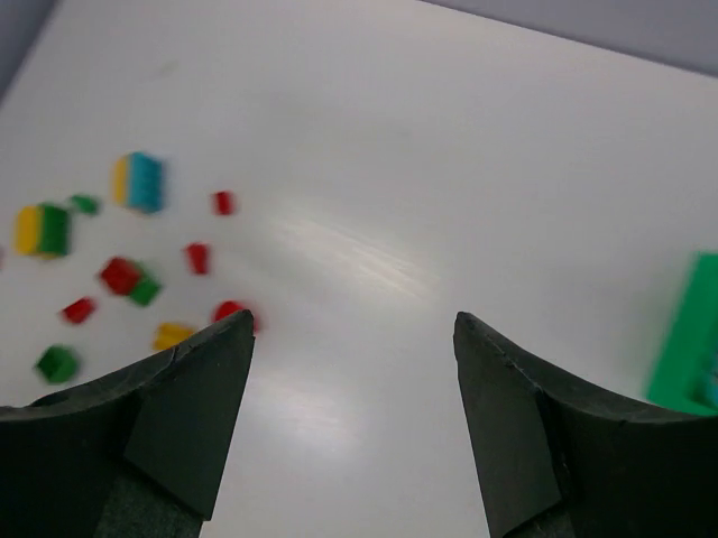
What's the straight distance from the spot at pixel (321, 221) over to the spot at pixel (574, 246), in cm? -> 24.5
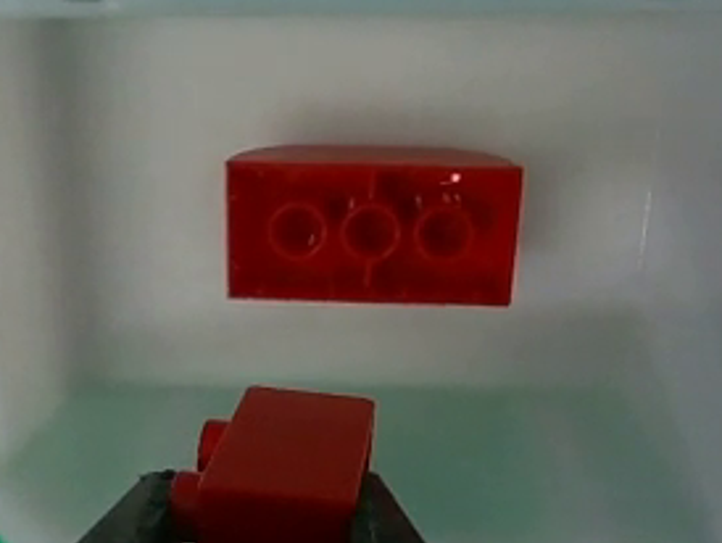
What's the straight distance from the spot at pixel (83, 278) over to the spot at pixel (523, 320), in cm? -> 11.0
